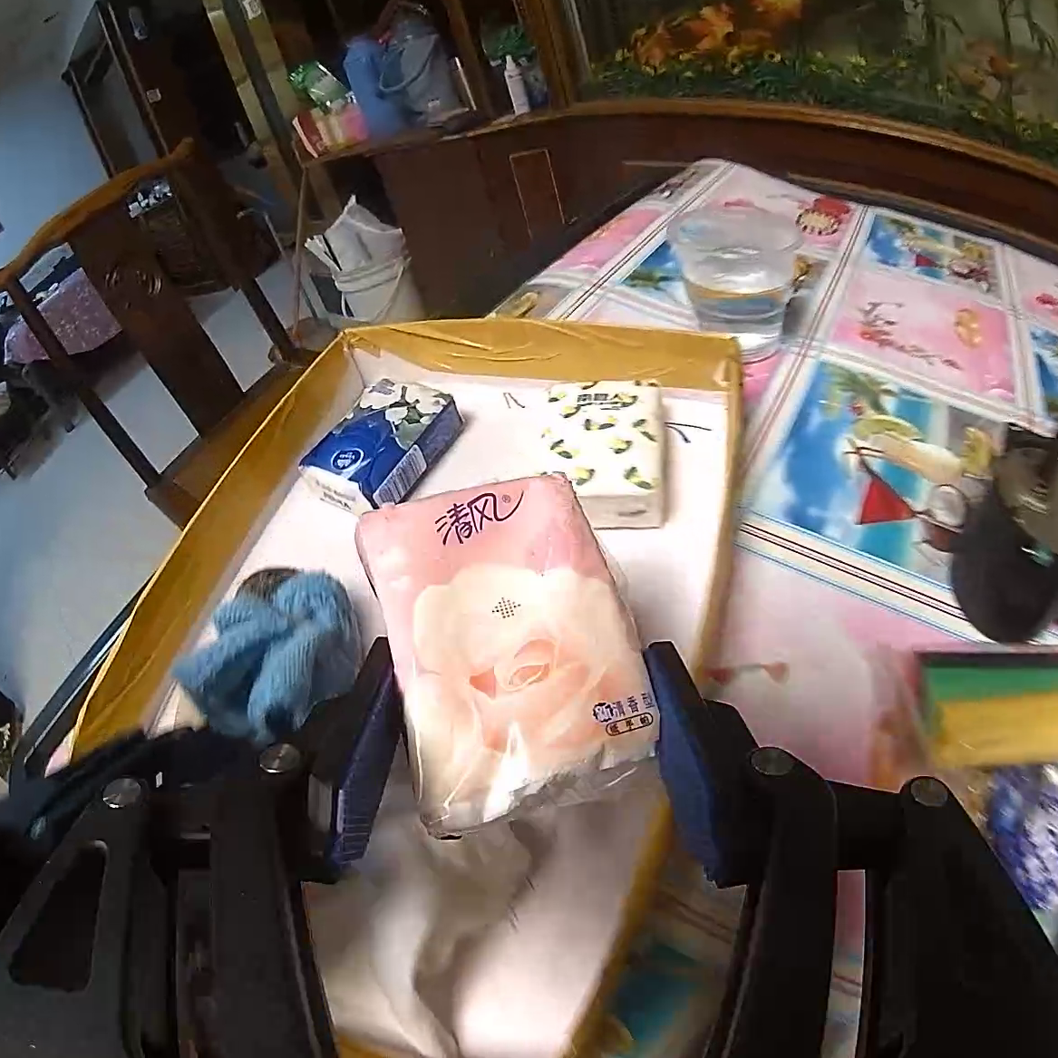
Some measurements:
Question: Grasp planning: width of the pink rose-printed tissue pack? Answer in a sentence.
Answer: To grasp the pink rose-printed tissue pack, the gripper must open about 0.050 metres.

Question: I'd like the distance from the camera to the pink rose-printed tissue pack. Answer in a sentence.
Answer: Looking through the camera, the pink rose-printed tissue pack is about 0.113 metres away.

